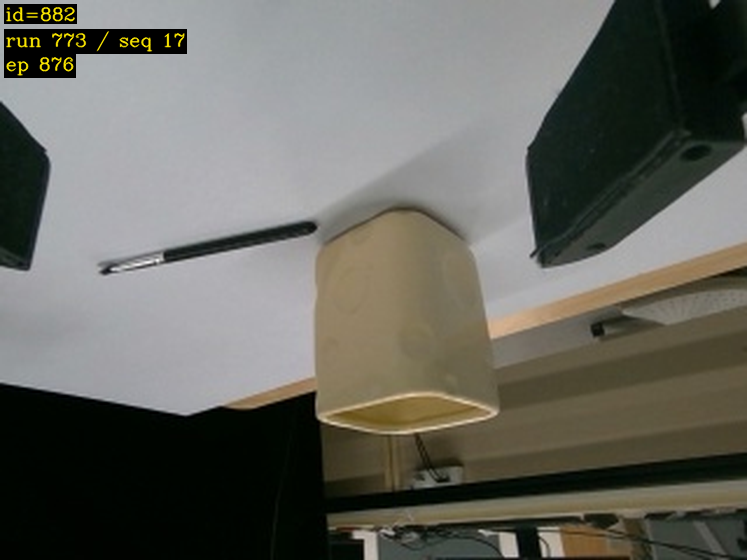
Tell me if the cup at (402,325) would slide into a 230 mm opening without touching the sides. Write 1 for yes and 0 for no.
1
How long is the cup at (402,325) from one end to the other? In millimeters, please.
138
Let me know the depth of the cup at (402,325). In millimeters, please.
249
